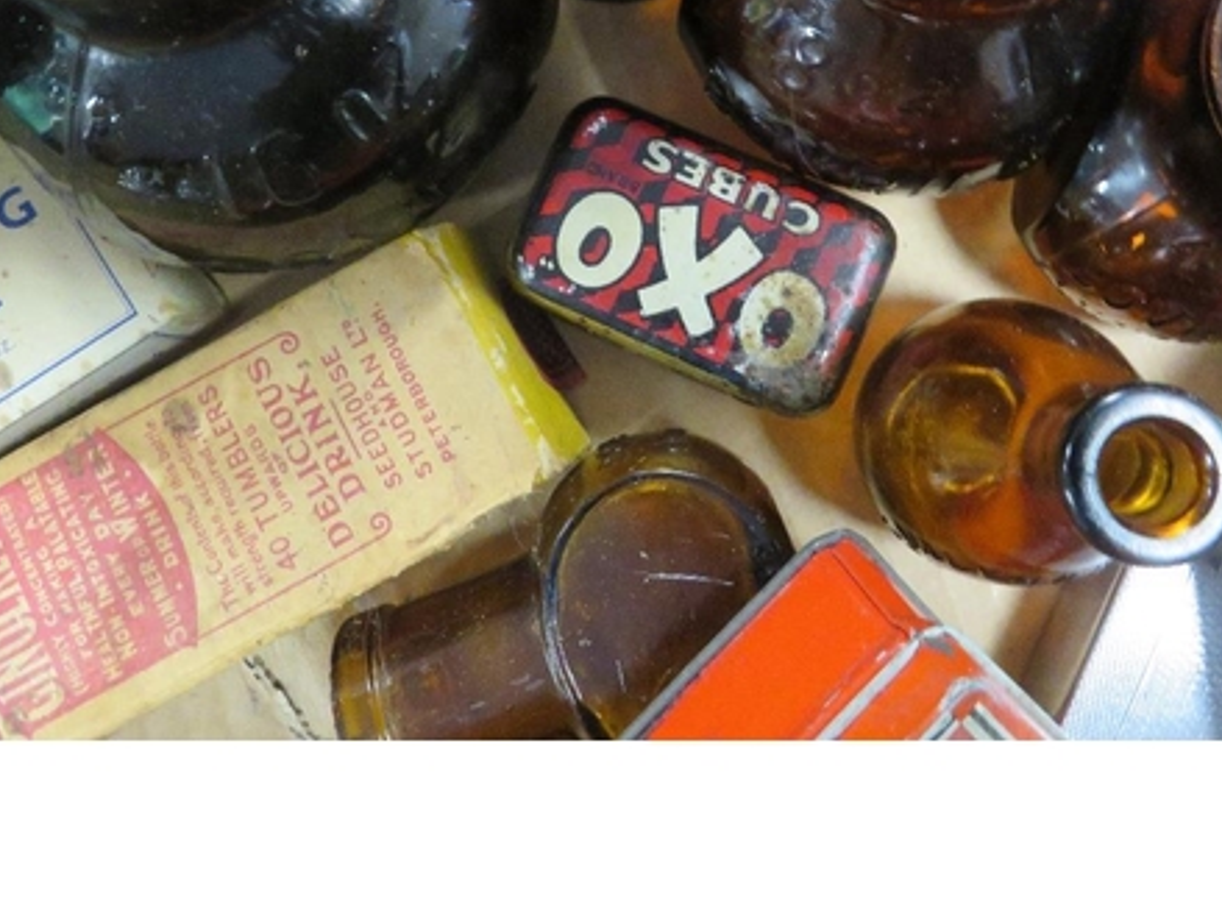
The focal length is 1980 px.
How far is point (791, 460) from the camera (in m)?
0.408
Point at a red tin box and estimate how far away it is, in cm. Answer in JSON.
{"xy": [839, 666], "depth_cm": 32.0}
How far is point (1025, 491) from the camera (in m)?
0.343
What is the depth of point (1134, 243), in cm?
34.8
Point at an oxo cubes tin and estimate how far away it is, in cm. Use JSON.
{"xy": [702, 257], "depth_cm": 35.6}
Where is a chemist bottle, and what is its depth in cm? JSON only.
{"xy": [572, 602], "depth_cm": 37.0}
